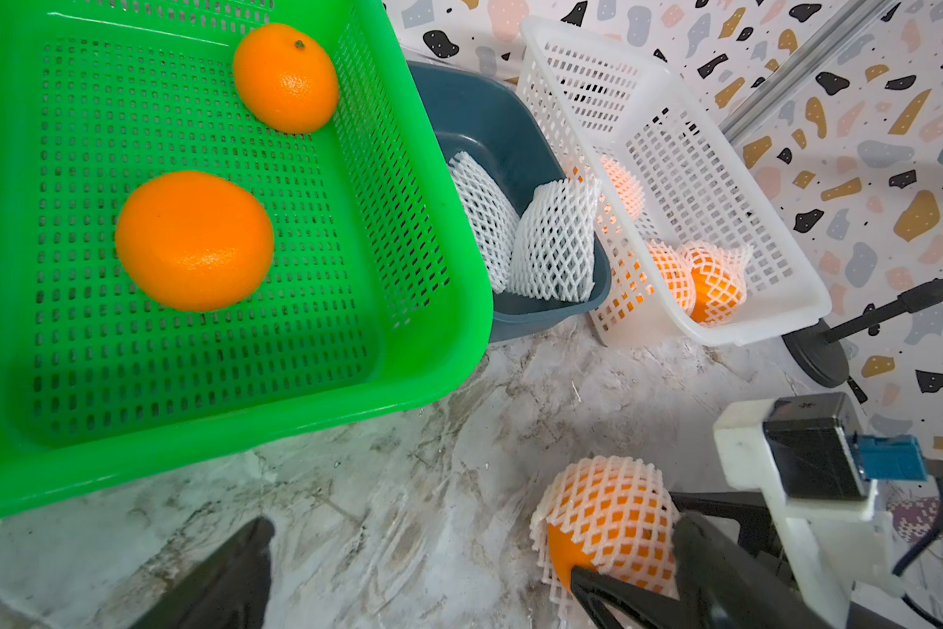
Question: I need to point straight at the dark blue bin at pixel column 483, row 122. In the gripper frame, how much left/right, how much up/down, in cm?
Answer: right: 1.4 cm / up: 4.6 cm

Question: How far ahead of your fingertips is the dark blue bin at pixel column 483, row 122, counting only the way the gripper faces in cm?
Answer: around 39.2 cm

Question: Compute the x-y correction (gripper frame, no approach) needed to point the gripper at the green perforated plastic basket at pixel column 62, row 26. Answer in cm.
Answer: left: 28.4 cm / up: 11.6 cm

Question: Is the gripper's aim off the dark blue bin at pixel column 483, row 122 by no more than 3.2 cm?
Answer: no

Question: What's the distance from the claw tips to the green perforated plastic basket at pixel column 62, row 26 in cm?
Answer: around 41.6 cm

